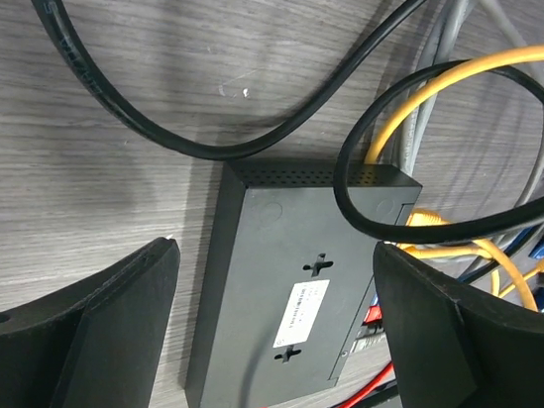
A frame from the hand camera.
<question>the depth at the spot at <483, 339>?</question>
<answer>6.9 cm</answer>
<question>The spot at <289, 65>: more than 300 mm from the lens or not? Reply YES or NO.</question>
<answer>NO</answer>
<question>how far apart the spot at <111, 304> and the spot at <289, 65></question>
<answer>11.7 cm</answer>
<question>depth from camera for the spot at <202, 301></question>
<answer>20.2 cm</answer>
